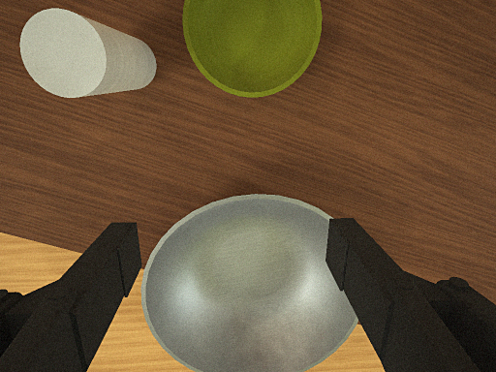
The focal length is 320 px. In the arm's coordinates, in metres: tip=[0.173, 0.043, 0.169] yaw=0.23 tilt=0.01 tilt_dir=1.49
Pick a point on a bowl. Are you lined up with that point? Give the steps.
Bowl: pixel (252, 42)
Going straight down, the gripper lands at: (233, 171)
Offset right in the image ≈ 0.014 m
Offset up in the image ≈ 0.086 m
Image right, in the arm's axes = (cos(yaw), sin(yaw)) = (cos(0.23), sin(0.23)) = (0.974, 0.228)
Image up, in the arm's axes = (-sin(yaw), cos(yaw)) = (-0.228, 0.974)
Move = offset right · image right + offset up · image up = 0.014 · (0.974, 0.228) + 0.086 · (-0.228, 0.974) = (-0.006, 0.087) m
Goal = tip + move = (0.173, 0.043) + (-0.006, 0.087) = (0.167, 0.130) m
Distance to move = √((-0.006)² + 0.087²) = 0.087 m
Lined up (within 0.02 m)? 0.087 ≥ 0.02, so no
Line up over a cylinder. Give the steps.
Cylinder: pixel (83, 55)
Going straight down, the gripper lands at: (233, 171)
Offset right in the image ≈ -0.057 m
Offset up in the image ≈ 0.073 m
Image right, in the arm's axes = (cos(yaw), sin(yaw)) = (cos(0.23), sin(0.23)) = (0.974, 0.228)
Image up, in the arm's axes = (-sin(yaw), cos(yaw)) = (-0.228, 0.974)
Move = offset right · image right + offset up · image up = -0.057 · (0.974, 0.228) + 0.073 · (-0.228, 0.974) = (-0.072, 0.058) m
Goal = tip + move = (0.173, 0.043) + (-0.072, 0.058) = (0.101, 0.101) m
Distance to move = √((-0.072)² + 0.058²) = 0.092 m
Already lined up (within 0.02 m)? 0.092 ≥ 0.02, so no
